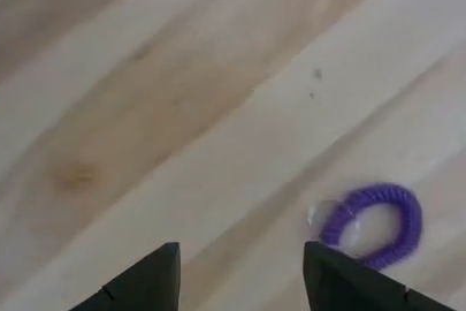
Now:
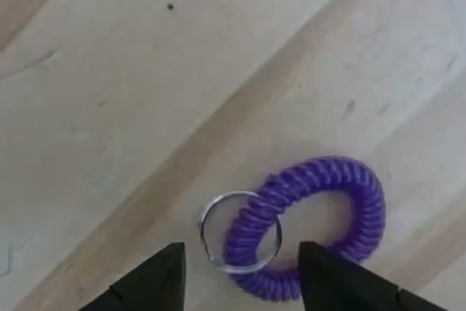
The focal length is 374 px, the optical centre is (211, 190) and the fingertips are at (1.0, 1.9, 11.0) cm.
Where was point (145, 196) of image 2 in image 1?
[281, 194]
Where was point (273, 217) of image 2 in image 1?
[351, 217]
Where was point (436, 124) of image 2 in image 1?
[458, 170]
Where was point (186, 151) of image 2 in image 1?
[307, 170]
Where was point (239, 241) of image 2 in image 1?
[331, 229]
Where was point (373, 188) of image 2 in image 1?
[414, 206]
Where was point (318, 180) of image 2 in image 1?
[381, 195]
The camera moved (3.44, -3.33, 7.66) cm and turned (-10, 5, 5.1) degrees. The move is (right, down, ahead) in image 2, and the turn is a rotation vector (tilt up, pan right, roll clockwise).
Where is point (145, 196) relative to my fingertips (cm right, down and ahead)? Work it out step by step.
In image 1: (281, 194)
Lens distortion: small
With the camera's turn undone = (281, 194) rotated by (10, -5, -5.1) degrees = (246, 124)
Parallax in x = 246 − 145 = 101 px
Pixels from centre = 246 − 211 = 35 px
Depth = (focal length × move right − pixels from centre × move ahead) ÷ parallax = (374 × 3.44 − 35 × 7.66) ÷ 101 = (1286.56 − 268.1) ÷ 101 = 1018.46 ÷ 101 = 10.1 cm
Right of the camera = (x − centre x) × depth ÷ focal length = (145 − 211) × 10.1 ÷ 374 = -1.8 cm
Down from the camera = (y − centre y) × depth ÷ focal length = (196 − 190) × 10.1 ÷ 374 = 0.2 cm
Offset = (right, down, depth) − fingertips = (-1.8, 0.2, 10.1) − (1.0, 1.9, 11.0) = (-2.8, -1.7, -0.9) cm
Would closing now pinch that exact spot? no
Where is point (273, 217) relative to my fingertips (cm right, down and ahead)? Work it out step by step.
In image 1: (351, 217)
Lens distortion: small
With the camera's turn undone = (351, 217) rotated by (10, -5, -5.1) degrees = (314, 141)
Parallax in y = 141 − 217 = -76 px
Pixels from centre = 141 − 190 = -49 px
Depth = (focal length × move down − pixels from centre × move ahead) ÷ parallax = (374 × (-3.33) − (-49) × 7.66) ÷ (-76) = (-1245.42 − (-375.34)) ÷ (-76) = -870.08 ÷ (-76) = 11.4 cm
Right of the camera = (x − centre x) × depth ÷ focal length = (273 − 211) × 11.4 ÷ 374 = 1.9 cm
Down from the camera = (y − centre y) × depth ÷ focal length = (217 − 190) × 11.4 ÷ 374 = 0.8 cm
Offset = (right, down, depth) − fingertips = (1.9, 0.8, 11.4) − (1.0, 1.9, 11.0) = (0.9, -1.1, 0.4) cm
Would closing now pinch that exact spot? maybe
